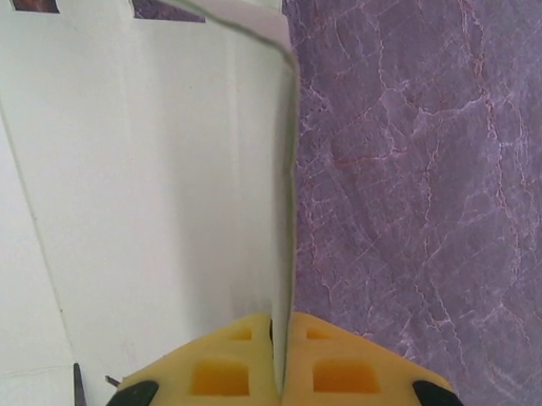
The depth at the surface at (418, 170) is 21.4 cm.
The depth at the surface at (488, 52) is 20.2 cm.
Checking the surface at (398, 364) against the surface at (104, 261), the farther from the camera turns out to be the surface at (104, 261).
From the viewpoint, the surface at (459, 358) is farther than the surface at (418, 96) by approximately 8.0 cm.
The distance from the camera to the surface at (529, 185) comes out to 24.5 cm.
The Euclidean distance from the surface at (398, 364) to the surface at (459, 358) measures 24.8 cm.
